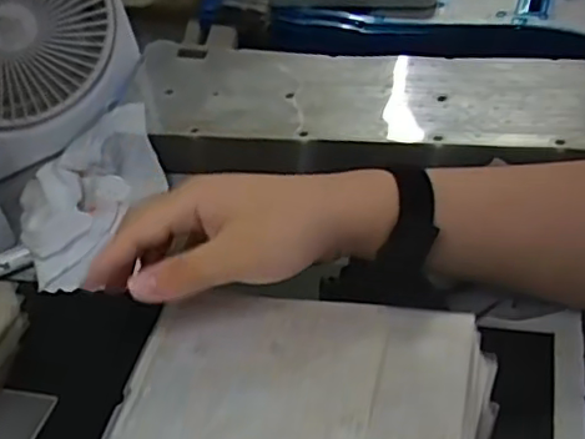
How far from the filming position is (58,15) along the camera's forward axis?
24.23 inches

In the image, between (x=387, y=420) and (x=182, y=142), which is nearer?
(x=387, y=420)

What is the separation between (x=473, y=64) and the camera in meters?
0.601

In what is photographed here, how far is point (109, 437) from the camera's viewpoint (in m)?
0.373

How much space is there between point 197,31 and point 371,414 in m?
0.433

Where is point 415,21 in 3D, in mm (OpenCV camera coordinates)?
(119, -191, 676)

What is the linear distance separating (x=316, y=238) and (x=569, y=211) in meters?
0.156

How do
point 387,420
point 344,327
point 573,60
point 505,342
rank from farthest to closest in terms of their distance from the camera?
point 573,60, point 505,342, point 344,327, point 387,420

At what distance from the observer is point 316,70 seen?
618mm

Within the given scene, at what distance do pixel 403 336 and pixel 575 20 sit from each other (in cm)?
41.2

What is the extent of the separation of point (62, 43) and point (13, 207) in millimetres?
148

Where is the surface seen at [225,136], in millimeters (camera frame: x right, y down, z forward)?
(-53, -66, 571)

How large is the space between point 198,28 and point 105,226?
0.724 feet

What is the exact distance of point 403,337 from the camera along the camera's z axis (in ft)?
1.260

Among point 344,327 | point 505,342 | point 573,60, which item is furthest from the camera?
point 573,60

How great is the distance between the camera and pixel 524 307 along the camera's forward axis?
0.449 m

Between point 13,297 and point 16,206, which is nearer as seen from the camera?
point 13,297

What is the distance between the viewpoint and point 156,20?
34.41 inches

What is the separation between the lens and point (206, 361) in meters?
0.396

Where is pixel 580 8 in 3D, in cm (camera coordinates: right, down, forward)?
(27.5, -20.2, 65.7)

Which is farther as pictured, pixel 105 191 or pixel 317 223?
pixel 105 191

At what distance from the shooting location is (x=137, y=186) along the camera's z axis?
0.610m

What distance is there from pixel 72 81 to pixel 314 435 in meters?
0.431
